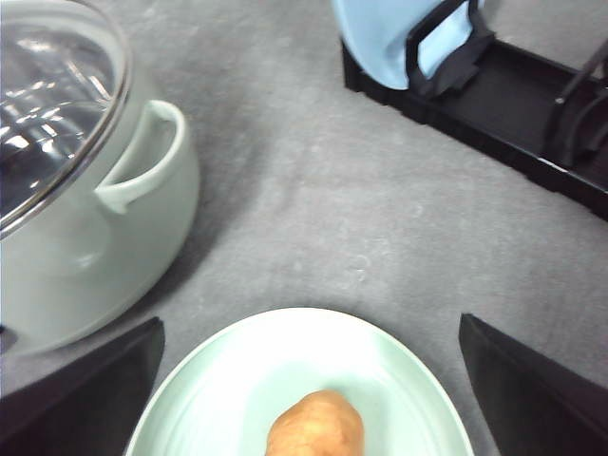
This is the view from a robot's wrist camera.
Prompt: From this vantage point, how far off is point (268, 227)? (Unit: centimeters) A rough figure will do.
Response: Roughly 36 cm from the viewpoint.

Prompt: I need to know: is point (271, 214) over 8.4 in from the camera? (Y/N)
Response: Y

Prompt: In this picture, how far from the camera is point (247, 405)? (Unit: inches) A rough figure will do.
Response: I'd say 11 in.

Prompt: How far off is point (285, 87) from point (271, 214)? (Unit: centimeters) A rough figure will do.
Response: Around 15 cm.

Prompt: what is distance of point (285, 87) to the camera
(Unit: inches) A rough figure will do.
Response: The camera is 17 in from point (285, 87).

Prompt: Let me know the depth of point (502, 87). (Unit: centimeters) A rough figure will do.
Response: The camera is 39 cm from point (502, 87).

